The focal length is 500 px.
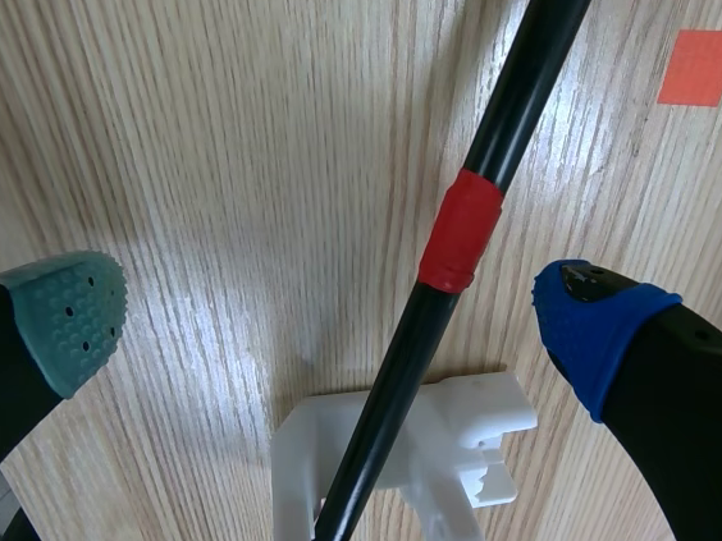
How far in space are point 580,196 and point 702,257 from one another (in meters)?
0.06

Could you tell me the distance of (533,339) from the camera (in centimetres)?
17.1

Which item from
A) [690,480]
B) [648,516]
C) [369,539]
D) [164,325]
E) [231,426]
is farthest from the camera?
[648,516]

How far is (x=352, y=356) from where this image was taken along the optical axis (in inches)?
6.33

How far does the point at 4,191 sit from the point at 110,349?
0.159ft

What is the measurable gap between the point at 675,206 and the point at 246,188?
0.420ft

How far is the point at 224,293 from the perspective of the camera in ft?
0.46

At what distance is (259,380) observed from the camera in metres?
0.16

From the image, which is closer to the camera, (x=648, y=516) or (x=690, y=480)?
(x=690, y=480)

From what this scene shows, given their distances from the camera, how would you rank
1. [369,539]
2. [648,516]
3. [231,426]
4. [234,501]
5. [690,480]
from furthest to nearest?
[648,516]
[369,539]
[234,501]
[231,426]
[690,480]

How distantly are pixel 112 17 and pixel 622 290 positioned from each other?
4.43 inches

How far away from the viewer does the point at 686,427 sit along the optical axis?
7.2 cm

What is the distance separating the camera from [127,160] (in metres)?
0.12

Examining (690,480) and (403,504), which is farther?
(403,504)

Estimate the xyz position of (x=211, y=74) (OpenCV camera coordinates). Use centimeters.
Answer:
(-3.3, -4.3, 11.0)

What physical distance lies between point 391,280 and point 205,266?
0.05 meters

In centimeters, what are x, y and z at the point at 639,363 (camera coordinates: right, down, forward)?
(4.6, 1.5, 8.1)

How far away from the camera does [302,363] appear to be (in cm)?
15.9

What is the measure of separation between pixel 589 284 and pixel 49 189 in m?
0.12

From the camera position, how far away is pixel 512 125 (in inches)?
4.09

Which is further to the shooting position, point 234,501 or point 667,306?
point 234,501

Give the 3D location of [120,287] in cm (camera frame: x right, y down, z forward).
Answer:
(-5.1, 0.4, 10.7)

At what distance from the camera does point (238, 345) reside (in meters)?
0.15
